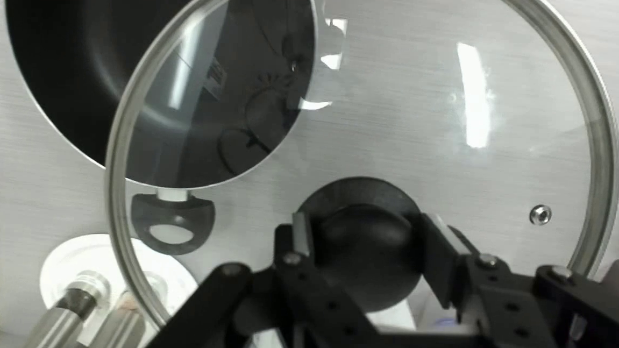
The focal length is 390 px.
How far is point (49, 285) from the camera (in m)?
0.55
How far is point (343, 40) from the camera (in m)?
0.40
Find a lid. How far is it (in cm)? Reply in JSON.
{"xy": [429, 97], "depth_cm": 42.1}
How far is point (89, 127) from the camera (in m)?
0.38
